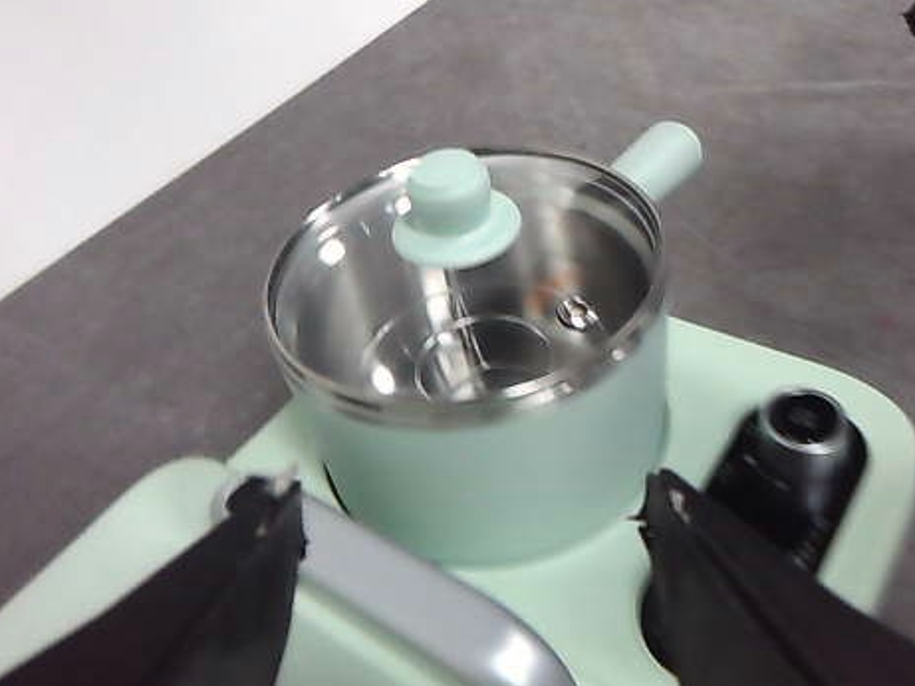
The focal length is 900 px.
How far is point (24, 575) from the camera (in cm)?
44.8
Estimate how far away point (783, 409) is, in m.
0.35
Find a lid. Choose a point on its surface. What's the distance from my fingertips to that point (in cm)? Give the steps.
Where the fingertips would meet: pixel (480, 502), depth ≈ 12.3 cm
Lid: pixel (433, 320), depth ≈ 39.4 cm
Forward = object depth - fingertip depth = 39.4 - 12.3 = 27.1 cm
Right of the fingertips ≈ -1.8 cm
Down from the fingertips ≈ -1.5 cm
Straight-line distance = √(forward² + right² + down²) = √(27.1² + (-1.8)² + (-1.5)²) = 27.2 cm
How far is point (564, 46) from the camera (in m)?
0.79
